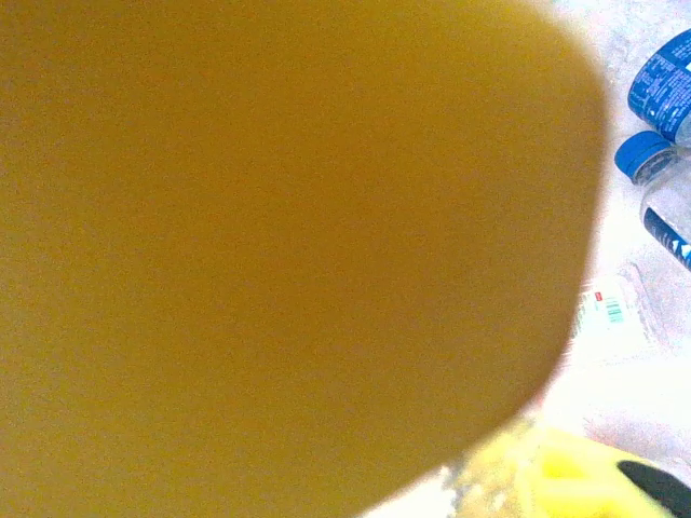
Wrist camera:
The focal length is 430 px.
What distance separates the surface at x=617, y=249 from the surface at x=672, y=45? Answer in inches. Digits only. 5.3
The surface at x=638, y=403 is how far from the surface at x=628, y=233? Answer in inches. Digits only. 4.6
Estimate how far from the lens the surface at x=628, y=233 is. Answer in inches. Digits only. 11.9
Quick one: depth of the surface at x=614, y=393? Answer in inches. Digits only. 11.1
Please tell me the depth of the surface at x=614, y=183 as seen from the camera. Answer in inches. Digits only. 12.4
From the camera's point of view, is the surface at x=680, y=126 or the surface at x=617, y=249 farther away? surface at x=617, y=249
